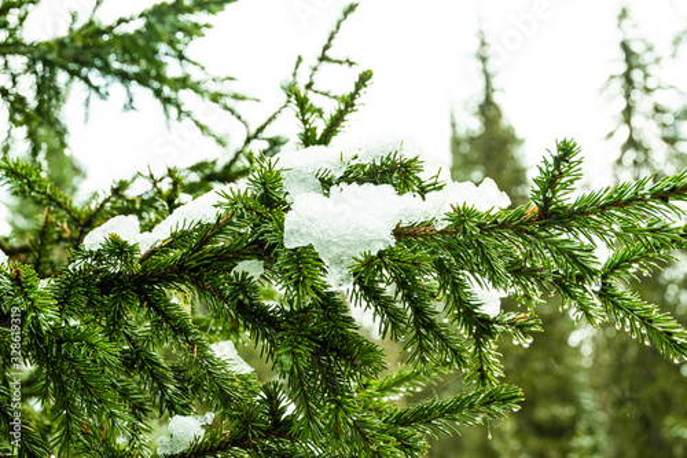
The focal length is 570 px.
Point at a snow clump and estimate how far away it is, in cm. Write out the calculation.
Position in the image: (363, 206)
Edges: (286, 215), (509, 198)
Size in the image = sqrt((509 - 286)^2 + (215 - 198)^2) = 224 px
Real size ≈ 20.0 cm
Distance = focal length * real size / size in the image = 570 * 20.0 / 224 = 50.9 cm
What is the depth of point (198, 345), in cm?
52.5
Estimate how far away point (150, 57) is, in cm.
68.0
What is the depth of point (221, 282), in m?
0.516
